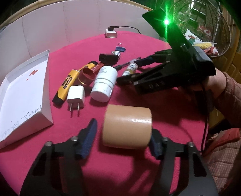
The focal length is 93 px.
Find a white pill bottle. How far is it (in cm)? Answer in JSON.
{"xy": [104, 83], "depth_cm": 14.0}
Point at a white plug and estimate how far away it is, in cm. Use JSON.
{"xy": [75, 96], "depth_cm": 12.9}
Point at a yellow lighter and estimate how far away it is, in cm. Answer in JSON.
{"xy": [67, 86], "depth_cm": 15.2}
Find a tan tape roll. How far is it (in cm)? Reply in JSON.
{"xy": [127, 126], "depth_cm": 8.5}
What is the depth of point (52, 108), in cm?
14.0
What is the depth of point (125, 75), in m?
0.164
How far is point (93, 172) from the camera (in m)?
0.087
